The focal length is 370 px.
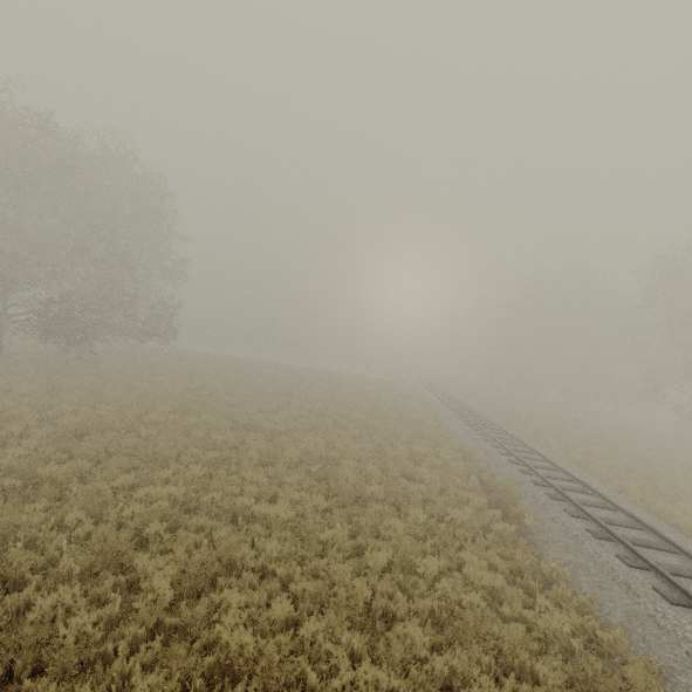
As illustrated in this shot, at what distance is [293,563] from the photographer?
7405 mm

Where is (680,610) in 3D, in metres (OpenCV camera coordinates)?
(6.34, 5.02, 7.41)

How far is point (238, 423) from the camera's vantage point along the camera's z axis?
53.9ft

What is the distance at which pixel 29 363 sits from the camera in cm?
2273

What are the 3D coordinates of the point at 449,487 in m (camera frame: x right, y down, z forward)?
(3.49, 4.82, 12.98)

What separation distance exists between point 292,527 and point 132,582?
11.6 feet

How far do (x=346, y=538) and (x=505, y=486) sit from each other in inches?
263

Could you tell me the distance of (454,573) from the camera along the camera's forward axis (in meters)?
8.01

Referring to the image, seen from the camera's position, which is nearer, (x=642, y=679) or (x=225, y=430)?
(x=642, y=679)

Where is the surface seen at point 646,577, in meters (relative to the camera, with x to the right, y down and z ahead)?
(6.50, 5.02, 8.42)

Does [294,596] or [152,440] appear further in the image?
[152,440]

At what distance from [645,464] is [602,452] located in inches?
77.2

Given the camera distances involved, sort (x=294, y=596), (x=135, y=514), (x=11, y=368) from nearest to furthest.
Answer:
(x=294, y=596), (x=135, y=514), (x=11, y=368)

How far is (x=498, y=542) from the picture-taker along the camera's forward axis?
9.50m

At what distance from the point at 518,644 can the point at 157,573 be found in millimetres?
6008

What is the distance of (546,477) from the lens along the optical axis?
14.8 m

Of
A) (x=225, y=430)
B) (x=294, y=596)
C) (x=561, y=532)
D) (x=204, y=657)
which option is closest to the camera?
(x=204, y=657)

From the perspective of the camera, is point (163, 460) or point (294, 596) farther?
point (163, 460)

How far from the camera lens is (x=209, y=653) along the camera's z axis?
553cm

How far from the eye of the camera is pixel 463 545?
31.3 ft
